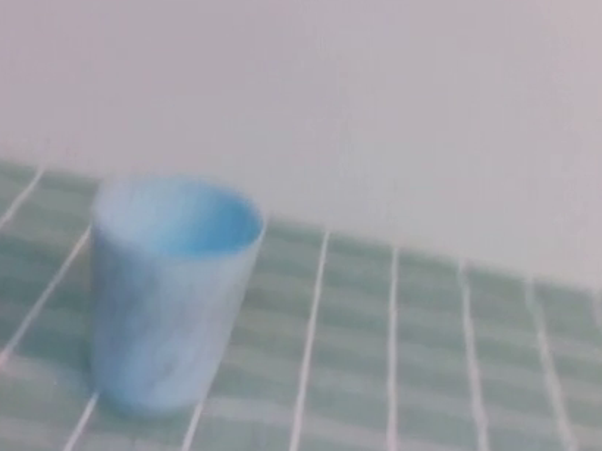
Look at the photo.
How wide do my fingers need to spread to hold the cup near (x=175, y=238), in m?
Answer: Roughly 0.063 m.
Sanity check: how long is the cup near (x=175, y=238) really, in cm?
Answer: Probably 10.7 cm.
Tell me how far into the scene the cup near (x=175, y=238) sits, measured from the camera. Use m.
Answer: I'd estimate 0.406 m.
